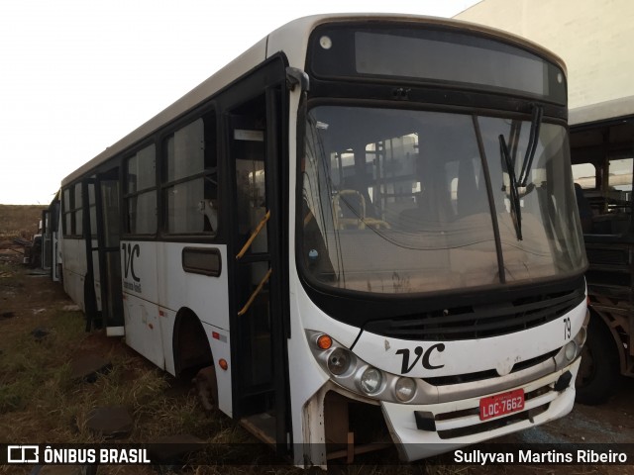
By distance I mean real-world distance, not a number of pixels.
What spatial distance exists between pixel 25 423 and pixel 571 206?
4.95 meters

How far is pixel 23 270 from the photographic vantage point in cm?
1902

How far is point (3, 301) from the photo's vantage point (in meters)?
12.2

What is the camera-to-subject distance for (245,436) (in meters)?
3.96

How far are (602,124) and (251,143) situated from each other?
3.23 m

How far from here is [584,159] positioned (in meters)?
5.27

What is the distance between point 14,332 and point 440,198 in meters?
8.33

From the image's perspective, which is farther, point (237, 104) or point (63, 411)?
point (63, 411)

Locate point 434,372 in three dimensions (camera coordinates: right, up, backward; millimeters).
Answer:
(645, -743, -2752)

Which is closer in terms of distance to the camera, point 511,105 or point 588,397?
point 511,105

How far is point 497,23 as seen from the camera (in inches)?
784

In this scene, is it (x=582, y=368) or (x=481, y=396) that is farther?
(x=582, y=368)

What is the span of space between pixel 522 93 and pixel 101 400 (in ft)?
15.0

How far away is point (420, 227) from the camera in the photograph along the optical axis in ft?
9.61

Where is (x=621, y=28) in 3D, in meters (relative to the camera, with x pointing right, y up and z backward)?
(9.47, 6.51, -15.56)

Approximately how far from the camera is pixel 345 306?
8.87 ft

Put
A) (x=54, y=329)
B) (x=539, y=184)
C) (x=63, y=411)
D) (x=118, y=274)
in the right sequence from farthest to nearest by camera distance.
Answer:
(x=54, y=329), (x=118, y=274), (x=63, y=411), (x=539, y=184)

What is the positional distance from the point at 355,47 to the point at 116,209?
488 cm

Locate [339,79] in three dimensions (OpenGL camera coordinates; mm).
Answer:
(125, 885, -2805)

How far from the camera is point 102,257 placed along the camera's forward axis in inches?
267

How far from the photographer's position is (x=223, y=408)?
3.77 meters

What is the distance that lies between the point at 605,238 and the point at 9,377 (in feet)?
21.4

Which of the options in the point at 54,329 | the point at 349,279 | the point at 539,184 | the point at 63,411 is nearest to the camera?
the point at 349,279
